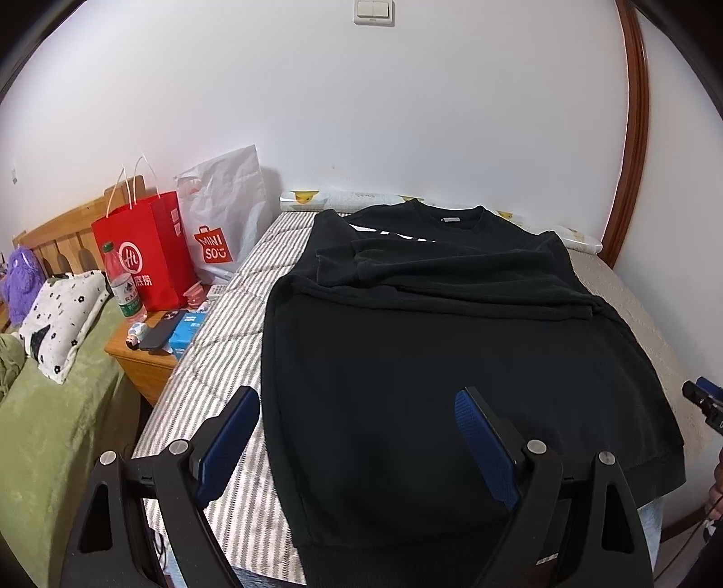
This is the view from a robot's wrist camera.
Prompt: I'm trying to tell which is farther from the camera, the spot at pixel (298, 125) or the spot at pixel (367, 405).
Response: The spot at pixel (298, 125).

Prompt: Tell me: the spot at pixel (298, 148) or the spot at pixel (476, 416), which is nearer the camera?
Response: The spot at pixel (476, 416).

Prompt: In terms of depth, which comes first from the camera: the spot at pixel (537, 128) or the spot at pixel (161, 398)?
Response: The spot at pixel (161, 398).

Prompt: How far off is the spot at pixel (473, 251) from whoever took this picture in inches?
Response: Roughly 16in.

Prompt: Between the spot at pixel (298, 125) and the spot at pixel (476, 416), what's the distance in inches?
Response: Roughly 26in.

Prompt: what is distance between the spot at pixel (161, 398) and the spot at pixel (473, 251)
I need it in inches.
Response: Roughly 18in.

